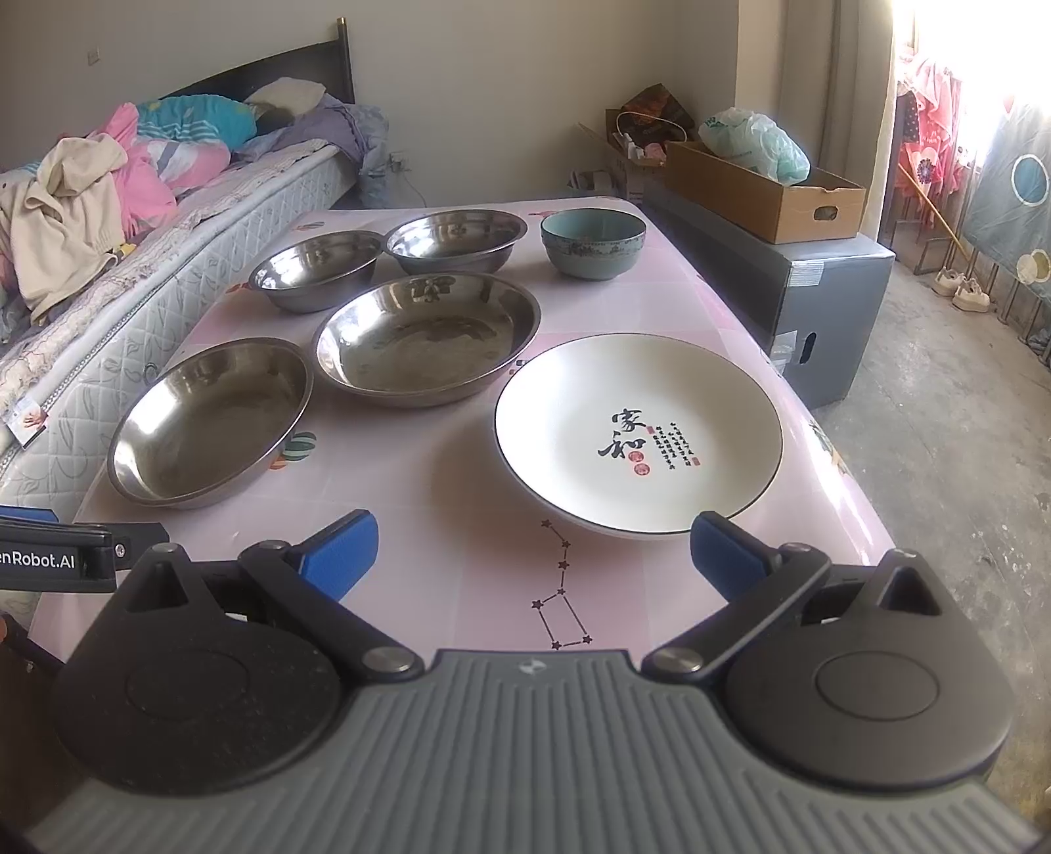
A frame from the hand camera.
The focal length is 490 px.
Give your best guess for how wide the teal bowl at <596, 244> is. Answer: 0.102 m
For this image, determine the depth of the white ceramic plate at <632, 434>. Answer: 0.324 m
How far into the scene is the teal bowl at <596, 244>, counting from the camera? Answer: 0.467 m
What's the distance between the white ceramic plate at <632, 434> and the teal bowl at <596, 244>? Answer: 0.227 m
